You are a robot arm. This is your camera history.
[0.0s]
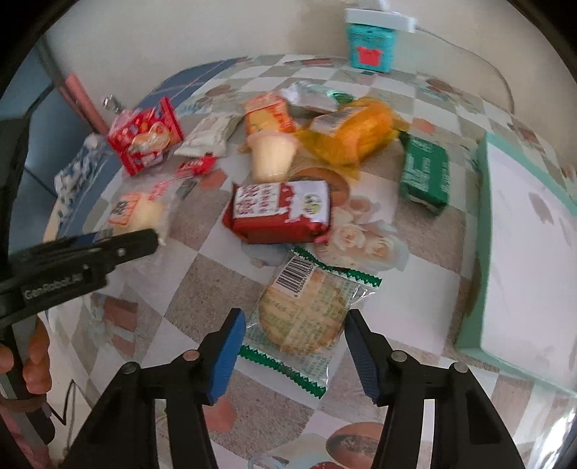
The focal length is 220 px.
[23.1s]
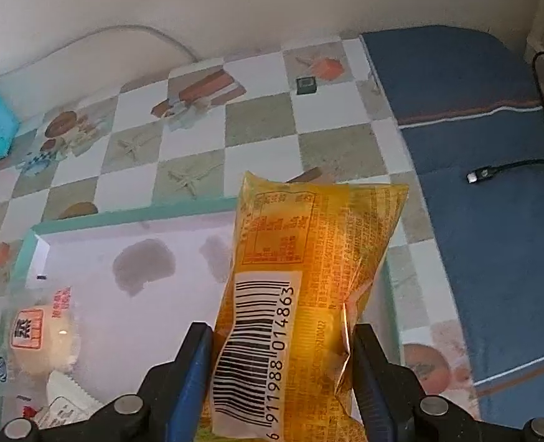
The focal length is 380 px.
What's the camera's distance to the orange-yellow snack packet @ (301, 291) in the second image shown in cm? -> 10.6 centimetres
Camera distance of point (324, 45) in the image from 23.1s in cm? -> 38.7 centimetres
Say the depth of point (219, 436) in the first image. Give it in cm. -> 10.9 centimetres
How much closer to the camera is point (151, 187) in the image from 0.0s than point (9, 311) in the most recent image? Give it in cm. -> 10.1 centimetres
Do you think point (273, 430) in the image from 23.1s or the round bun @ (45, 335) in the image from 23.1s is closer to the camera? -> point (273, 430) in the image from 23.1s
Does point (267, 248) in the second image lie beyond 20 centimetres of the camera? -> no
